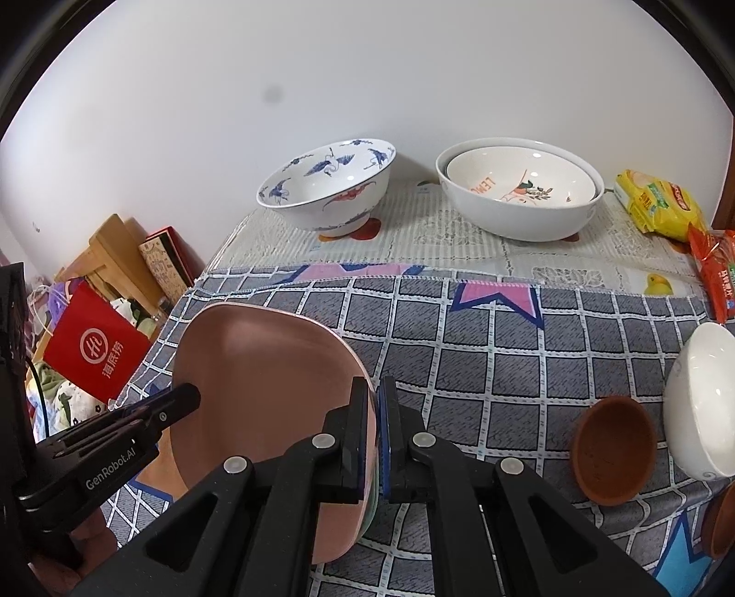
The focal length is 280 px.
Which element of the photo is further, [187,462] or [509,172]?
[509,172]

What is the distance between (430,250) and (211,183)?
18.32 inches

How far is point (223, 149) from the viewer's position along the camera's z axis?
1.310 feet

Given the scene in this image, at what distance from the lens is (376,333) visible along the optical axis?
0.238 m

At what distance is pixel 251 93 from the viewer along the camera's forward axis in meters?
0.317

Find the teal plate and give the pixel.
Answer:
(371, 505)

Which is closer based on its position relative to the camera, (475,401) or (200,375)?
(200,375)

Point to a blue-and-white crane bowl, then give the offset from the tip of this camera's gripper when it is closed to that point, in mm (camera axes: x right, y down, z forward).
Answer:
(326,184), offset (-70, -229, 260)

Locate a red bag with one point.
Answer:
(97, 349)

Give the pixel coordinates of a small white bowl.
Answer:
(703,400)

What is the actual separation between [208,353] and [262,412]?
0.175ft

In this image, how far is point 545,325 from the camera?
0.202 meters

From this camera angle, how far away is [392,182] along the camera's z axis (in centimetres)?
40.5

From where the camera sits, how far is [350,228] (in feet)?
1.125

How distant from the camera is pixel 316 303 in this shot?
255 mm

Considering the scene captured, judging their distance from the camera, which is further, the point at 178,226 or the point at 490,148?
the point at 178,226

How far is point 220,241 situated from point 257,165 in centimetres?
24.0

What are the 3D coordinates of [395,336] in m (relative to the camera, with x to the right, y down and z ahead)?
(0.019, 0.019, 0.234)

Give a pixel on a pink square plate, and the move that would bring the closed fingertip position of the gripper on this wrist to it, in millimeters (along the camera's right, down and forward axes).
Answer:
(257,377), offset (-71, 3, 30)

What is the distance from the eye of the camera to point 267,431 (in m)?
0.155

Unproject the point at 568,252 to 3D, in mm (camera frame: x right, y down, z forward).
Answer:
(207, -64, 243)

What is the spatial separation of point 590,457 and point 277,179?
455 mm
